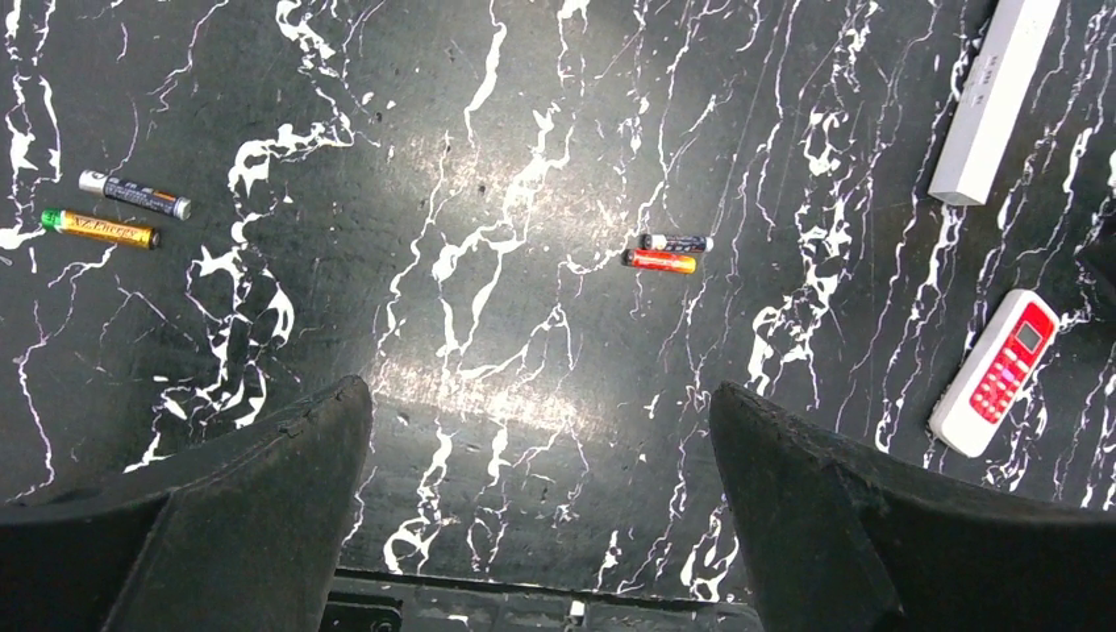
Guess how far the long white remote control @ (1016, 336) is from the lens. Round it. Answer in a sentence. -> The long white remote control @ (1016, 336) has a depth from the camera of 44 centimetres.
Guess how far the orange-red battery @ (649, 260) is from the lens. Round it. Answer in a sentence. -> The orange-red battery @ (649, 260) has a depth from the camera of 34 centimetres.
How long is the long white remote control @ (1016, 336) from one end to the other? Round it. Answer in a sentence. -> Judging from the image, the long white remote control @ (1016, 336) is about 14 centimetres long.
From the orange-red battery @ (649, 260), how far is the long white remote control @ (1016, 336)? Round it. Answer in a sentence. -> The 3D distance between the orange-red battery @ (649, 260) and the long white remote control @ (1016, 336) comes to 32 centimetres.
